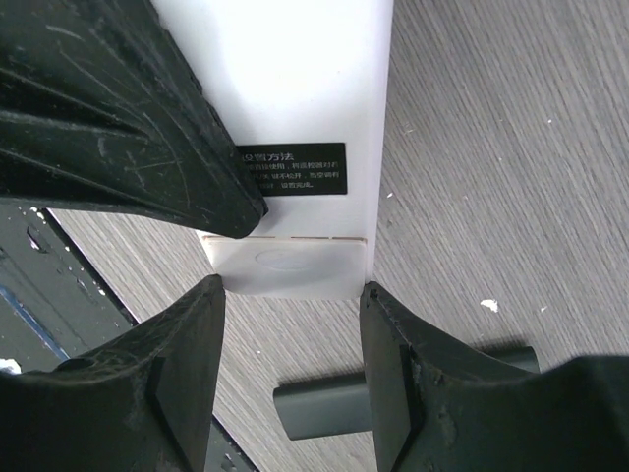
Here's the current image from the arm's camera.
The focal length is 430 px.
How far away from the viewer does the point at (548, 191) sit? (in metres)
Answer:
Close to 0.207 metres.
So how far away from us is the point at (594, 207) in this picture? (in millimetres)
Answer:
Close to 208 millimetres.
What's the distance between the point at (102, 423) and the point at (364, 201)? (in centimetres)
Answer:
About 7.5 centimetres.
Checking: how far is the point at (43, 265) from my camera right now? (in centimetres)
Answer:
Roughly 25.3 centimetres.
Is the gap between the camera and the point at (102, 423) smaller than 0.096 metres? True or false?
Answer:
true
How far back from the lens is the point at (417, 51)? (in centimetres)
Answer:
19.0 centimetres or so.
